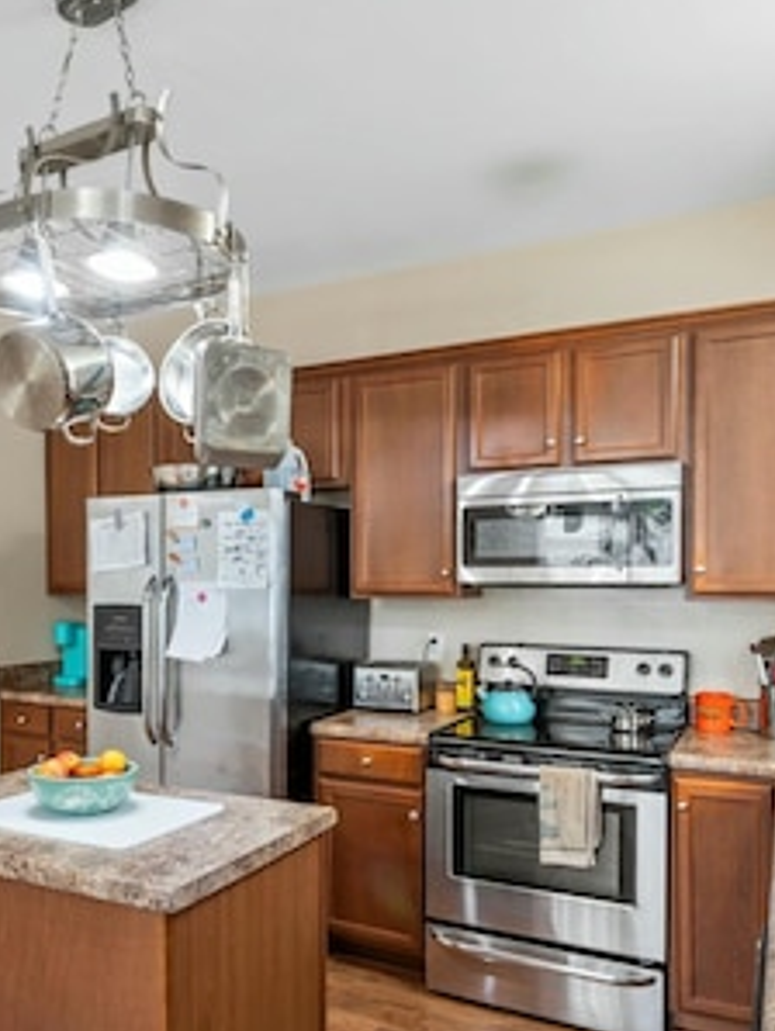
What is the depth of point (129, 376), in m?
2.168
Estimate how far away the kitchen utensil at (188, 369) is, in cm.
213.7
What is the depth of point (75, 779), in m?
1.941
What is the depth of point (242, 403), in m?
1.909
